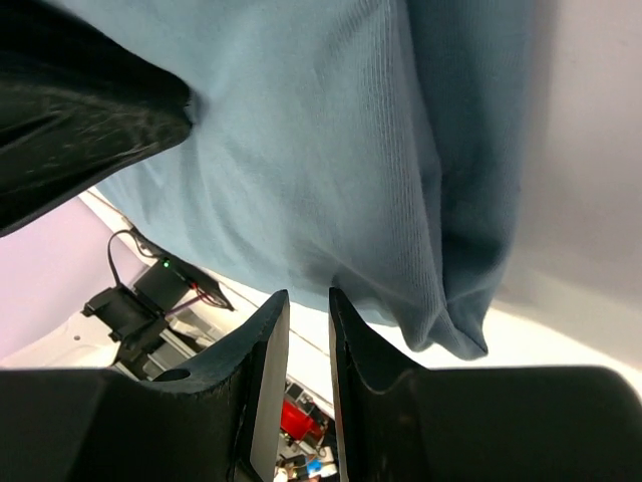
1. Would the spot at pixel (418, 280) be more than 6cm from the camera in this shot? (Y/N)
Y.
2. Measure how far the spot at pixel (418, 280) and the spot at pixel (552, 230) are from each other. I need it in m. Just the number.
0.038
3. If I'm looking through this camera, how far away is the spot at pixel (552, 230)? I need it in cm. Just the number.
10.4
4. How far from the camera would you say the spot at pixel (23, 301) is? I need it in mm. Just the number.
721
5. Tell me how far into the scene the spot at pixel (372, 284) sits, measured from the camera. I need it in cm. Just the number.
12.0
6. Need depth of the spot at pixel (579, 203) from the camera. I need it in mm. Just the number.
92
